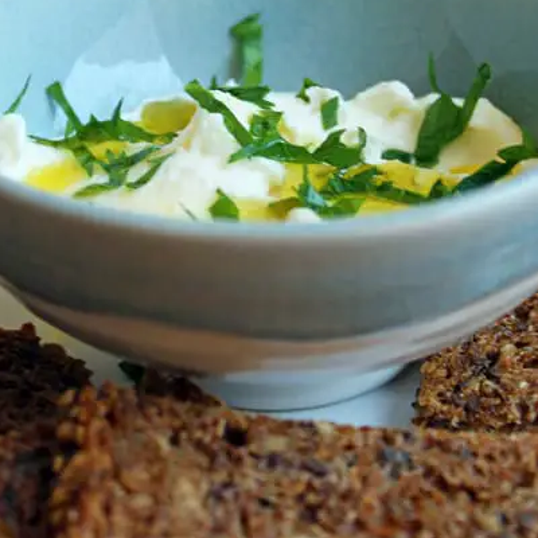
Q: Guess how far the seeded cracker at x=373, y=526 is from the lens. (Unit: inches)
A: 12.3 inches
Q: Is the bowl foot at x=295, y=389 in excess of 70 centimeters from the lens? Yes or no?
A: no
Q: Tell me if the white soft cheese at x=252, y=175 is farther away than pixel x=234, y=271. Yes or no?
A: yes
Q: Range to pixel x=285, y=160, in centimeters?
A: 37.9 centimeters
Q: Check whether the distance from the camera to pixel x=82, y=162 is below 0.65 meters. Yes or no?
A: yes
